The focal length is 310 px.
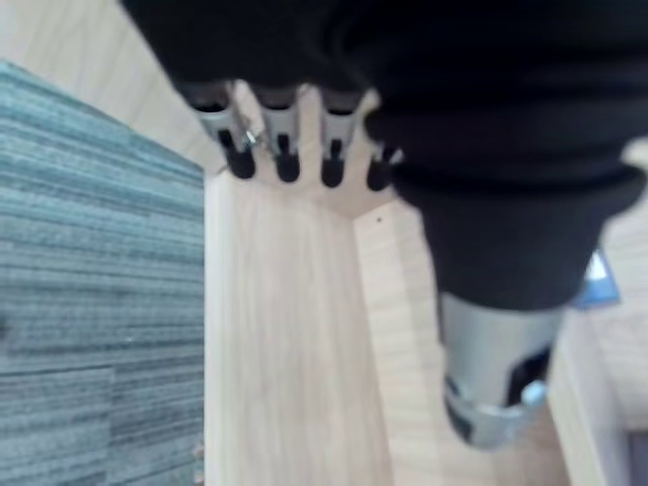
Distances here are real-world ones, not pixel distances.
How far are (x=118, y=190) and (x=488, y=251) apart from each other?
55.1 cm

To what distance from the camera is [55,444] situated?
1.100 ft

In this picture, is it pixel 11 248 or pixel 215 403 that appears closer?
pixel 11 248

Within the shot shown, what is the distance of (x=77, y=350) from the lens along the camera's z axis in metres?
0.37

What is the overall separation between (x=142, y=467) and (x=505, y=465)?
526mm

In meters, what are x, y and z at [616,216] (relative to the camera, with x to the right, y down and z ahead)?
(0.037, -0.004, 0.040)

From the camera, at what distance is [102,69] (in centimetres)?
36.5

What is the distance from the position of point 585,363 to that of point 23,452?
1.823 feet

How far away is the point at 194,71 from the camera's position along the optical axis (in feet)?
0.25

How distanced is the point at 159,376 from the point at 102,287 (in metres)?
0.14

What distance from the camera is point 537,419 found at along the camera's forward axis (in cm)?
46.3

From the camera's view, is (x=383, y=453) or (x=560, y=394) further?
(x=383, y=453)

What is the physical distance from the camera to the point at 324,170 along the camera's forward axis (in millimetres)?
148

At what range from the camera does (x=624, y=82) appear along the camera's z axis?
0.04 metres

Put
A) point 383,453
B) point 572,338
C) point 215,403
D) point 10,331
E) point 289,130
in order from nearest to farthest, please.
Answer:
point 289,130, point 572,338, point 10,331, point 215,403, point 383,453

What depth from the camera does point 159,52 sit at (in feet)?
0.23

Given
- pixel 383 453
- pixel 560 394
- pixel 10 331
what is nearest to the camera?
pixel 560 394

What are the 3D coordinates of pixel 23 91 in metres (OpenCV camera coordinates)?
(-0.419, -0.216, 0.411)

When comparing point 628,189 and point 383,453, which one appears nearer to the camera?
point 628,189

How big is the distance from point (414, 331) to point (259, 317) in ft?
1.02

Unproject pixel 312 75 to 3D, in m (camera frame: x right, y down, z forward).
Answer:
(-0.004, -0.039, 0.068)

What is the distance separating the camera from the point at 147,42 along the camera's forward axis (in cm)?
7.0

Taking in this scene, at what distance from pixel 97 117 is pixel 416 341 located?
66.9 centimetres
